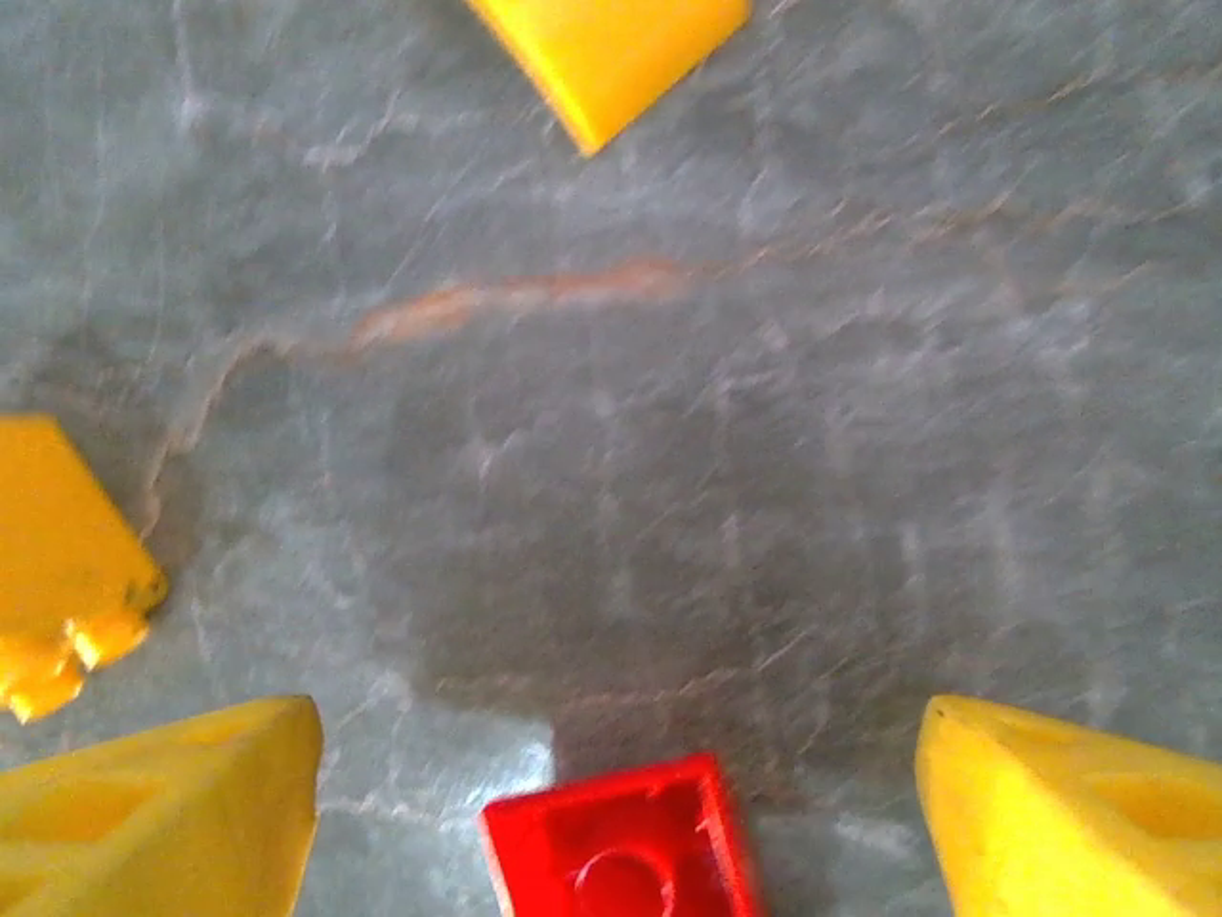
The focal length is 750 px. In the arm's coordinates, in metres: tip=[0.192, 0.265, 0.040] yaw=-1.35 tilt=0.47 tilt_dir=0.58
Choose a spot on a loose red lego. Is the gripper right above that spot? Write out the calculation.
Loose red lego: pixel (623, 851)
Where the gripper would land: (649, 672)
Gap right in the picture ≈ -0.001 m
Gap up in the picture ≈ -0.019 m
Picture right, in the arm's axes = (cos(yaw), sin(yaw)) = (cos(-1.35), sin(-1.35)) = (0.219, -0.976)
Picture up, in the arm's axes = (-sin(yaw), cos(yaw)) = (0.976, 0.219)
Move = gap right × picture right + gap up × picture up = -0.001 × (0.219, -0.976) + (-0.019) × (0.976, 0.219) = (-0.019, -0.003) m
Target = tip + move = (0.192, 0.265) + (-0.019, -0.003) = (0.173, 0.262) m
Length of the move = √((-0.019)² + (-0.003)²) = 0.019 m
Lined up (within 0.02 m)? 0.019 < 0.02, so yes
